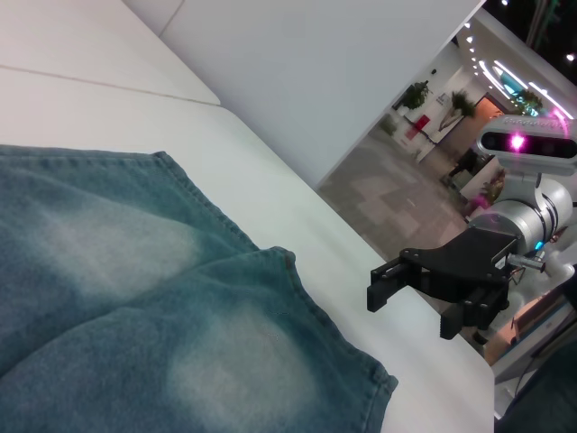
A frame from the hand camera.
### How far is point 374,124 to point 68,133?
(A) 9.6 inches (B) 20.4 inches
(B)

### i need the depth for point 339,354
(A) 47.4 inches (B) 73.3 inches (C) 19.8 inches (D) 30.6 inches
(C)

### Work out how far point 339,354 is from point 41,205.
(A) 11.1 inches (B) 6.1 inches (C) 20.3 inches (D) 3.3 inches
(A)

### Given point 374,124 and point 41,205, return the one closer to the camera.
(A) point 41,205 (B) point 374,124
(A)

### Could you estimate how far point 23,375 is from the camera?
(A) 21.9 inches (B) 14.4 inches (C) 9.5 inches
(C)

### Tell me how far into the scene point 67,271 sits, measured from the camera.
(A) 3.4 inches (B) 6.8 inches (C) 13.5 inches
(C)

### Figure out whether point 68,133 or point 105,306 is nearer the camera.
(A) point 68,133 (B) point 105,306
(B)

